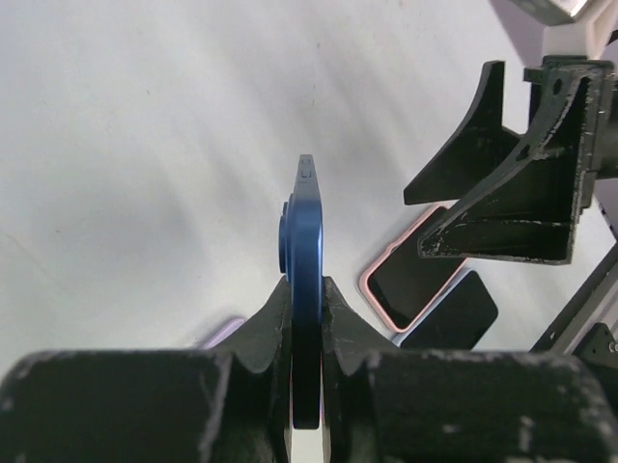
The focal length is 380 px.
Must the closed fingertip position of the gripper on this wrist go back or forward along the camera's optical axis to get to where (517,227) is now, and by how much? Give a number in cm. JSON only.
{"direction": "forward", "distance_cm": 6.0}

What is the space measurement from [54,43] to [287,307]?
333 millimetres

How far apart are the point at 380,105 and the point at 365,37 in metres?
0.09

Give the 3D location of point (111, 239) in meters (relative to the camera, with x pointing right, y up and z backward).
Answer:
(-0.160, -0.003, -0.299)

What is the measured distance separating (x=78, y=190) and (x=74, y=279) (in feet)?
0.23

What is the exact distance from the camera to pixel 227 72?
1.190ft

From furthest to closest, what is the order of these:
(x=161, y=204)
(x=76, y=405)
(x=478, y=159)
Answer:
(x=161, y=204) → (x=478, y=159) → (x=76, y=405)

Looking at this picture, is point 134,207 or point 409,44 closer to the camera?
point 134,207

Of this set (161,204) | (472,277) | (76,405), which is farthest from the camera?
(472,277)

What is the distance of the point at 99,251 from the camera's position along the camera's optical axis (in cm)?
29.5

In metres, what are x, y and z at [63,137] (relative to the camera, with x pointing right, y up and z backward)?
(-0.197, 0.078, -0.296)

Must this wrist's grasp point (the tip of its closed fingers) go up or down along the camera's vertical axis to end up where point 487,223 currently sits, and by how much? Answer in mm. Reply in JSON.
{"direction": "up", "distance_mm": 25}

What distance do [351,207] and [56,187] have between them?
0.26 meters

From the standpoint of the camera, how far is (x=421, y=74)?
1.541 ft

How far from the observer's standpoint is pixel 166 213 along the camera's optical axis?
0.32 meters

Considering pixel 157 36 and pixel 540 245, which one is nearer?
pixel 540 245

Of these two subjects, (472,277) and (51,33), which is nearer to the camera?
(51,33)

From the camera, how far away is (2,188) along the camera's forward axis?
275 mm

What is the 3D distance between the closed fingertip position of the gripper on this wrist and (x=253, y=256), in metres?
0.20

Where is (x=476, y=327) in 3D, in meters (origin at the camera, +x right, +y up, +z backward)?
(0.189, -0.105, -0.428)

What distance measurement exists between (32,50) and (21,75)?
2.3 cm

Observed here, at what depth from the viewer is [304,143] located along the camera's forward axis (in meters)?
0.39

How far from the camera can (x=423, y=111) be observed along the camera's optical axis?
461mm

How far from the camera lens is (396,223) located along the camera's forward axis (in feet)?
1.37

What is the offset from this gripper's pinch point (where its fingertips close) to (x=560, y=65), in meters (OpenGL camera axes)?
(0.137, 0.110, -0.052)

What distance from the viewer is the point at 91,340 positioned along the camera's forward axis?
0.928 ft

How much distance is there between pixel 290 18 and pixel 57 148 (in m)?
0.27
